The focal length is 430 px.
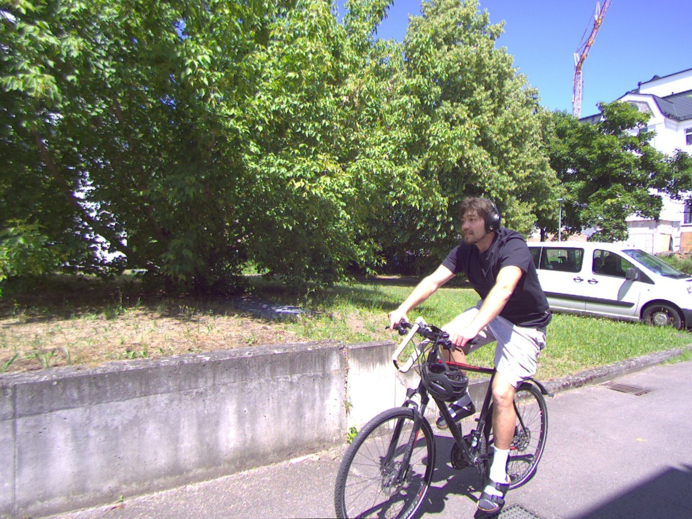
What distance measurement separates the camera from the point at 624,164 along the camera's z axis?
23508 millimetres

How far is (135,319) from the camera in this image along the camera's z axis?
4.14m

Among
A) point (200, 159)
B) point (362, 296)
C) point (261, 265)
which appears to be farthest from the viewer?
point (261, 265)

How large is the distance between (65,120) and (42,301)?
218 cm

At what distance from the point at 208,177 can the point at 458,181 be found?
14872 millimetres

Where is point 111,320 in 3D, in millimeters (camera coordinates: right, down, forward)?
(-2259, 562, 4030)

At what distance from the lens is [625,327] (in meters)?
7.94

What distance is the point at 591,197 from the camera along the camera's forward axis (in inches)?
963

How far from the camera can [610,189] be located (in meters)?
23.9

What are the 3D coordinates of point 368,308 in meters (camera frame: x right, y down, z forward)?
(0.33, 0.71, 6.51)

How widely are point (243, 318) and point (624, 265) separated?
8.53 metres

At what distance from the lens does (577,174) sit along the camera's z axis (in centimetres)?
2633

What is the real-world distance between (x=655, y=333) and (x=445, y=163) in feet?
16.0

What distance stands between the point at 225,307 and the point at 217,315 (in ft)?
1.95

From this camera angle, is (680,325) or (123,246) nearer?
(123,246)

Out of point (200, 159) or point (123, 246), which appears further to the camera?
point (123, 246)

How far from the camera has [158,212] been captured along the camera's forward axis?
186 inches

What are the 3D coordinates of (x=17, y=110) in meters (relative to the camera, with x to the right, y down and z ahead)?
(-2.91, -1.27, 3.69)

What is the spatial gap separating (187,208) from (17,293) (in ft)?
9.19

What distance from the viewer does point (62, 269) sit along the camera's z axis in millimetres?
4971

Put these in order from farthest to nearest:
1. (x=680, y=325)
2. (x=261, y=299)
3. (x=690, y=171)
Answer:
(x=690, y=171)
(x=680, y=325)
(x=261, y=299)

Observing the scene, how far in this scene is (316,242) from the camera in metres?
7.76

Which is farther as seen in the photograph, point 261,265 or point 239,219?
point 261,265
